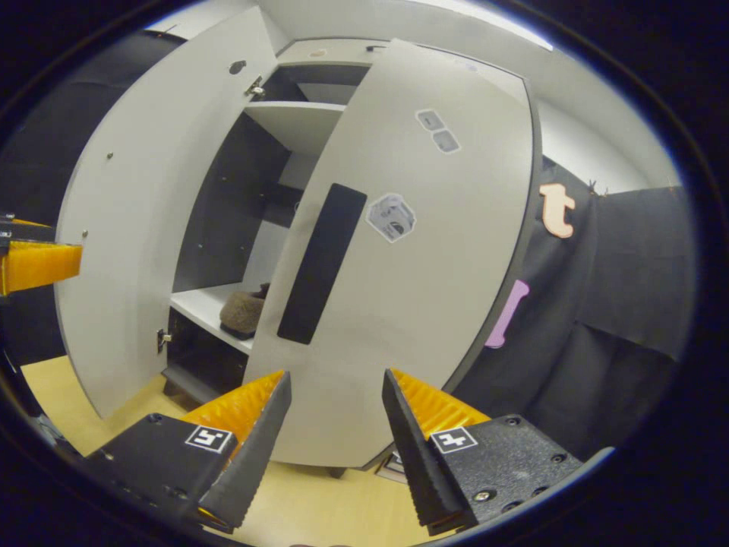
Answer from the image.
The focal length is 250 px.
Query: camera to the spot at pixel (430, 293) distance pls
Give it in mm. A rough figure will do.
Result: 223
Query: does the camera sit more than 98mm from the spot at pixel (492, 295)
Reply YES or NO.
Result: YES.
Query: What's the depth to the spot at pixel (279, 243)? Give it in mm. A rough figure will do.
Result: 615
